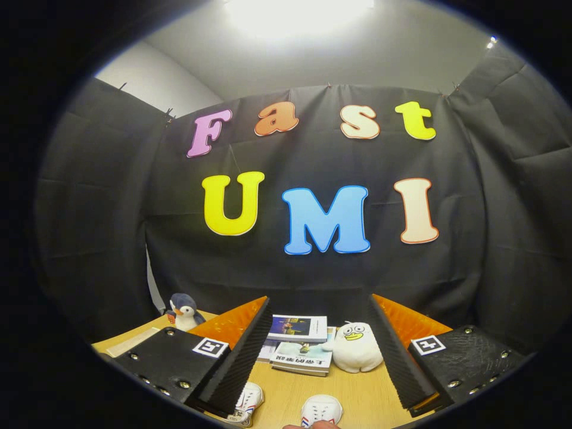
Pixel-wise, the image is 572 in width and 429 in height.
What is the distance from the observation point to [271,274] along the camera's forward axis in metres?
0.782

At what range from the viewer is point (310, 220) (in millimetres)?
760

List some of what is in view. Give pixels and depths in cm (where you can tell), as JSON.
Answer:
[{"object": "white plush duck", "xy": [355, 347], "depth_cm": 34.5}, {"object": "plush penguin", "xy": [182, 311], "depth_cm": 52.4}, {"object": "wooden table", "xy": [359, 396]}]

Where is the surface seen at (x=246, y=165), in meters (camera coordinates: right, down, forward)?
(-0.188, -0.254, 0.866)

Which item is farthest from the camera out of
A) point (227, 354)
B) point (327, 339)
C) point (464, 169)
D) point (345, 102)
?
point (345, 102)

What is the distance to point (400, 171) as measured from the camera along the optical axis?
0.684 meters

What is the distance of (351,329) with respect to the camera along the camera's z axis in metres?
0.391

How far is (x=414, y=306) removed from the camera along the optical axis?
592 millimetres

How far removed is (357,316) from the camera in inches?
26.23

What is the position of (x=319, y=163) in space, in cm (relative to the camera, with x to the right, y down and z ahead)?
(13.3, -24.4, 77.8)

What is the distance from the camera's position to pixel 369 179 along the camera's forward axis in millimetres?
717

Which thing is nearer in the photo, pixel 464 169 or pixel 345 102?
pixel 464 169

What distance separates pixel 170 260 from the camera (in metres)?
0.912

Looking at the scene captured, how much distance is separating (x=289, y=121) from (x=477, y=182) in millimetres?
938

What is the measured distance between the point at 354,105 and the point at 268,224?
2.515ft

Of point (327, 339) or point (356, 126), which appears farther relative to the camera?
point (356, 126)

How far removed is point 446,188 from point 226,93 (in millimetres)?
2311

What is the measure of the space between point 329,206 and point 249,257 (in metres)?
0.413
